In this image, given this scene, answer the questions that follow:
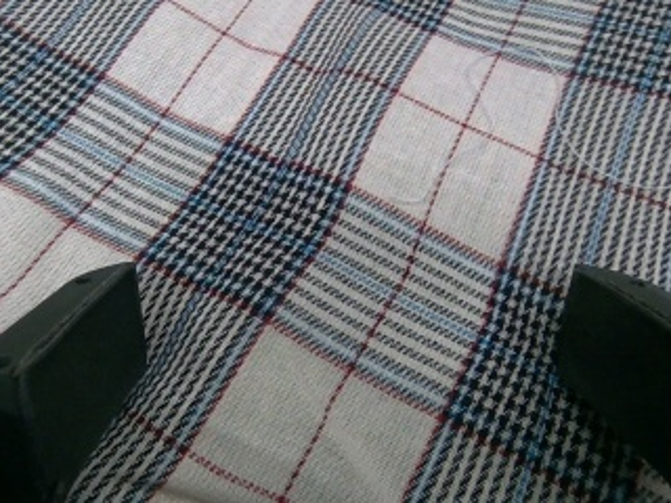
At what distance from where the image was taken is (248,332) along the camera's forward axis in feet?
0.377

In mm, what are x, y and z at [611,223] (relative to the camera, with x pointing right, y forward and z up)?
(78, 133, 8)

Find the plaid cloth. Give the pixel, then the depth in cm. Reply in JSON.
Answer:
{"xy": [305, 198], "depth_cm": 13.1}

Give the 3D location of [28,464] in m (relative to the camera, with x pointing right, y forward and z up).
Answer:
(-0.040, 0.056, -0.028)

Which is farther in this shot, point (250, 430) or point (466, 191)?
point (466, 191)

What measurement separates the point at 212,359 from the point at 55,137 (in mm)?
87

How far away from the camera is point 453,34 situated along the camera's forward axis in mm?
160

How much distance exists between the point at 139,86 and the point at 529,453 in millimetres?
153

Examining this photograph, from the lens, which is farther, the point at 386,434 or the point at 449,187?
the point at 449,187

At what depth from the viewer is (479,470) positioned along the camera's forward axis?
0.348 ft

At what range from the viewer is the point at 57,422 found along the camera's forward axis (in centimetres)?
6.1

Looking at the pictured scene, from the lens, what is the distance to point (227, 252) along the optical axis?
123mm

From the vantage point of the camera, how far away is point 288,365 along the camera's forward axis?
4.43 inches

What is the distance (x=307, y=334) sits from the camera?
11.6 cm

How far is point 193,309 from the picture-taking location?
11.6cm

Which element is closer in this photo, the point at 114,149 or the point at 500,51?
the point at 114,149

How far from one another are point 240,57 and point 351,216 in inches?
2.78
